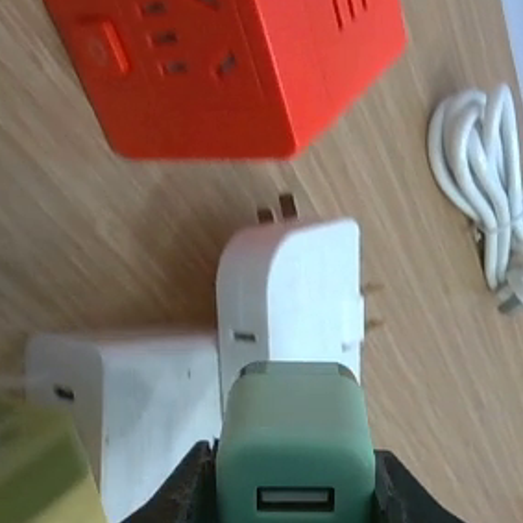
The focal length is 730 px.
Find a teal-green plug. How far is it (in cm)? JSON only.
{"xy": [294, 459], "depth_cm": 11.5}
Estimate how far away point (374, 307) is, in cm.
32.6
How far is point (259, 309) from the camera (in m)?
0.184
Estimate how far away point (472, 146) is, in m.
0.333
